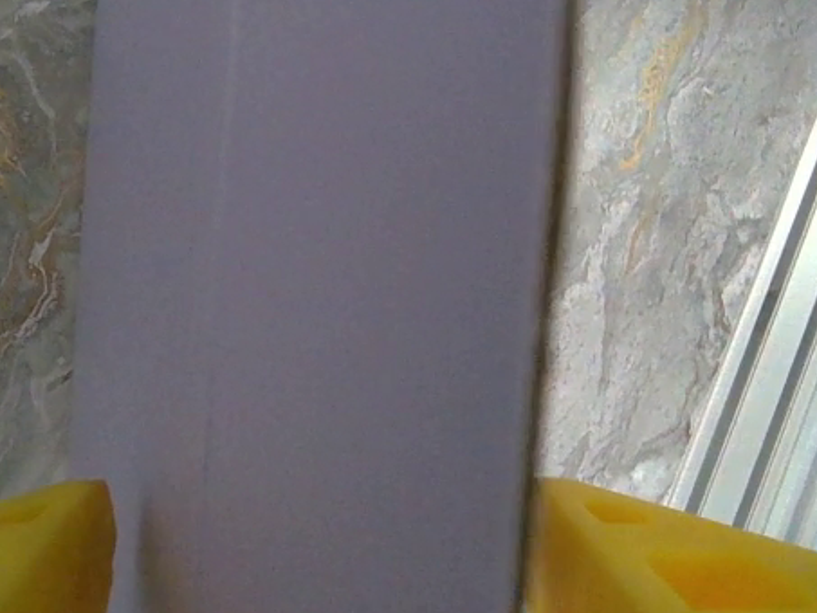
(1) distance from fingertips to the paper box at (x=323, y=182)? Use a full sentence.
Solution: The paper box at (x=323, y=182) lies roughly 50 millimetres from the fingertips.
